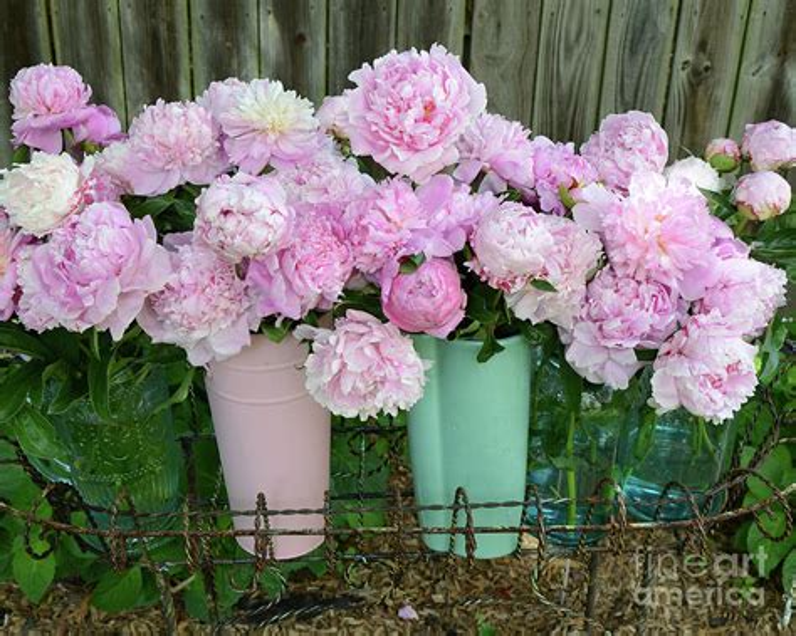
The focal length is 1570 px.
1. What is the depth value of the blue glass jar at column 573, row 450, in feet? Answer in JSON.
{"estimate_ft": 5.4}
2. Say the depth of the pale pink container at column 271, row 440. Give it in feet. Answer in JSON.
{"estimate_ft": 5.1}
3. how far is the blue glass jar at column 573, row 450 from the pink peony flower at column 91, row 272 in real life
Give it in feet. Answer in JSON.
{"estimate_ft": 1.8}
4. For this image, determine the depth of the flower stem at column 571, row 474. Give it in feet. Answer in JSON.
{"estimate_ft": 5.4}
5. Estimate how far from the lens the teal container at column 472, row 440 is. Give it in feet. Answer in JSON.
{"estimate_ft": 5.1}
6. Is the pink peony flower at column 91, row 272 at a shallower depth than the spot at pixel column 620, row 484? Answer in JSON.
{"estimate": true}
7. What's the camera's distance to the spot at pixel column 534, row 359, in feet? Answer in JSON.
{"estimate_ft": 5.2}
